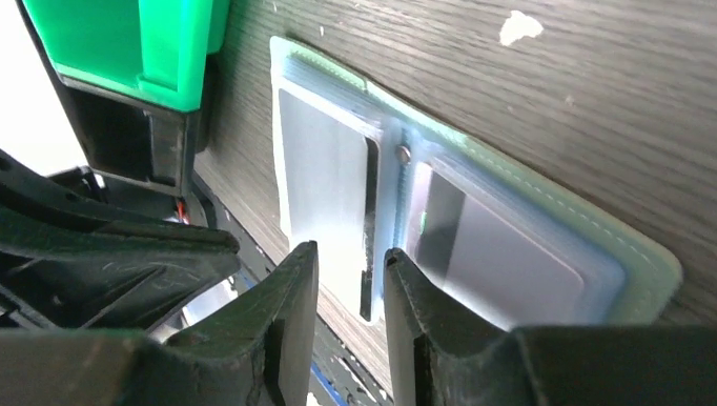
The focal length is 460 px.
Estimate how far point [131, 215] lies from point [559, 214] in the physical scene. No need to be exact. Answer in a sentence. The 3D distance between point [559, 214] and point [131, 215] comes to 20 centimetres.
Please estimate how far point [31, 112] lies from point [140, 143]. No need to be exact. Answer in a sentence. The 3D distance between point [31, 112] and point [140, 143] comes to 42 centimetres.
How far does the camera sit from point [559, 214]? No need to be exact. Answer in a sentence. Looking through the camera, point [559, 214] is about 11 centimetres away.
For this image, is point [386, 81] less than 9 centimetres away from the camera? No
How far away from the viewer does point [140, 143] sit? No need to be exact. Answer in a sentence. Point [140, 143] appears at a camera distance of 32 centimetres.
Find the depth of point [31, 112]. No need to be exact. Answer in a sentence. Relative to the camera, point [31, 112] sits at a depth of 62 centimetres.
